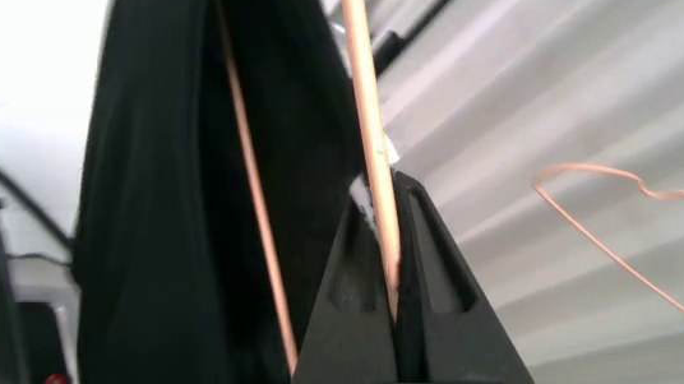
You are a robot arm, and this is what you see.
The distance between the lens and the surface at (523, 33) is 1.3 m.
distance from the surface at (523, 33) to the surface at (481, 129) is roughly 0.3 m
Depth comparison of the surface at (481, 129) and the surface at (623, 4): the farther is the surface at (481, 129).
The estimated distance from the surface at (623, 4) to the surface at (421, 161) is 0.8 m.
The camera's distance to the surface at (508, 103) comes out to 1.3 m.
